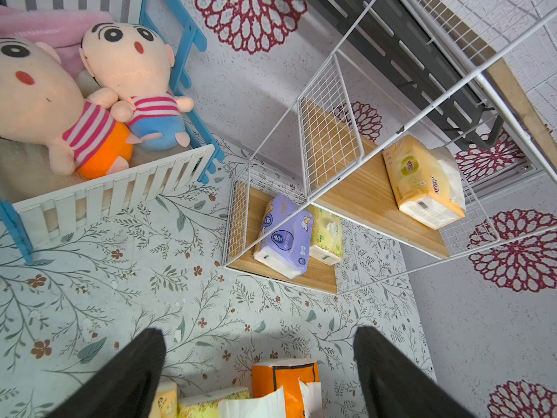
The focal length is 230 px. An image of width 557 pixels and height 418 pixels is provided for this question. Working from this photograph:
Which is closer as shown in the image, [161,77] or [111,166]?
[111,166]

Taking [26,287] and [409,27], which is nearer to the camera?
[26,287]

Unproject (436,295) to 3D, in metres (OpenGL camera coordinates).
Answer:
(0.505, -0.261, -0.782)

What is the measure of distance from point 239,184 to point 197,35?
26.1cm

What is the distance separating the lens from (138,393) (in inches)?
3.04

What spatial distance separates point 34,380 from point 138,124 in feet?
1.033

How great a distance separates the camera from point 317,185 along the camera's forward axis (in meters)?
0.277

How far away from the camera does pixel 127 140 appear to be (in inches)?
12.61

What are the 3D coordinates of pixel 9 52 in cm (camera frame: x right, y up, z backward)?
(-28.4, 15.5, -22.8)

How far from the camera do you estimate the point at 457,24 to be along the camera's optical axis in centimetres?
18.8

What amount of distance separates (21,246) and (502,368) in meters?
0.973

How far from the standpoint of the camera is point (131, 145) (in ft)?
1.090

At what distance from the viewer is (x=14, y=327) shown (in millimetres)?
249

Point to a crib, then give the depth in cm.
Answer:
[110,195], 31.2 cm

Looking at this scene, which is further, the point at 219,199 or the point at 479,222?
the point at 479,222

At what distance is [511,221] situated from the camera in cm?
69.7

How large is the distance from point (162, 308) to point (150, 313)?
17mm

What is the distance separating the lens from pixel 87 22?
33.3 cm
